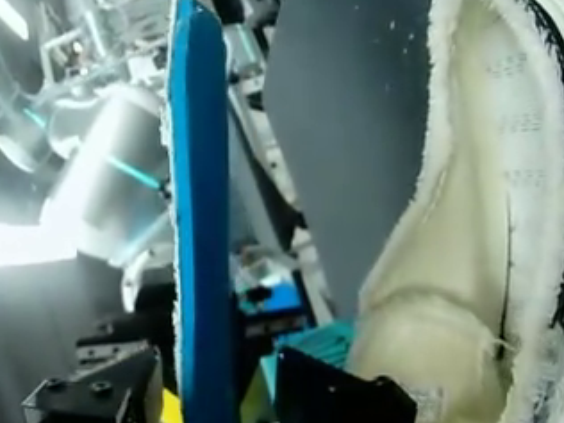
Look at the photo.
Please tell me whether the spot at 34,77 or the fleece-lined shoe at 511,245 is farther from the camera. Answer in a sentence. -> Looking at the spot at 34,77 and the fleece-lined shoe at 511,245, the one further back is the spot at 34,77.
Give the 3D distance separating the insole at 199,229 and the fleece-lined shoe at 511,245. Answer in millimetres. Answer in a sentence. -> The actual distance between the insole at 199,229 and the fleece-lined shoe at 511,245 is close to 165 millimetres.
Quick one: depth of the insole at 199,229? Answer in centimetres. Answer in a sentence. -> Relative to the camera, the insole at 199,229 sits at a depth of 7 centimetres.
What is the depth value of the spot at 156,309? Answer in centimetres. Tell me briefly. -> The spot at 156,309 is at a depth of 21 centimetres.
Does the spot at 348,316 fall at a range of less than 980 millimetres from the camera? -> Yes.
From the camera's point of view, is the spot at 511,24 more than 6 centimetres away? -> Yes.
